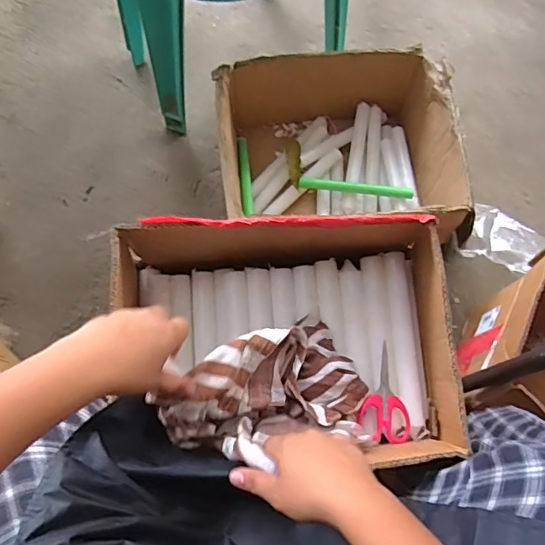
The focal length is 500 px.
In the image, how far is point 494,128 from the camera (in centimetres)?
123.5

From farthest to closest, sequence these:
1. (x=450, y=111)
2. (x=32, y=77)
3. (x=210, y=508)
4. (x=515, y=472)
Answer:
1. (x=32, y=77)
2. (x=450, y=111)
3. (x=210, y=508)
4. (x=515, y=472)

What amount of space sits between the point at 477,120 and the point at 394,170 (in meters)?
0.288

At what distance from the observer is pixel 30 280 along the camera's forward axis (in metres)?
1.080

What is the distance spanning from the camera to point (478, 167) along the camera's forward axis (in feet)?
3.876

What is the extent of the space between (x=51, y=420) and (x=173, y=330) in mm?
127

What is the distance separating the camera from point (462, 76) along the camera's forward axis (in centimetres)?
128.6

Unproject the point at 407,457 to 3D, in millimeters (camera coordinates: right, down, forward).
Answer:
(134, 184, 496)

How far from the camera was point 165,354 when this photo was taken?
0.425 meters

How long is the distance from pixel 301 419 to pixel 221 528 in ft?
0.474

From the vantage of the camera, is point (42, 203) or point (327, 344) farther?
point (42, 203)

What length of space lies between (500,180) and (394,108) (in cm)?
30.5

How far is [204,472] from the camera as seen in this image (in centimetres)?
50.9

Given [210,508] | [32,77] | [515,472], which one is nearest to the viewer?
[515,472]

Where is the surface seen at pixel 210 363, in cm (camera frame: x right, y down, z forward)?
(-6.2, 9.1, 49.9)

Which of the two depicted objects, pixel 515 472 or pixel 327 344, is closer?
pixel 515 472

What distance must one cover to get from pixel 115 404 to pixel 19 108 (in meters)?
0.998

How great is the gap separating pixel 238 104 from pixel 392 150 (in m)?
0.359

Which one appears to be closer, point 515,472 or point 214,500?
point 515,472

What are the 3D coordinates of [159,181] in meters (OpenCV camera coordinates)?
(-0.261, -0.211, 1.155)

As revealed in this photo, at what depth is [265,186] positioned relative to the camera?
3.667ft

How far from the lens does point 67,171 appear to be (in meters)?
1.146

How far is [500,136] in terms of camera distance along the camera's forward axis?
1.232m
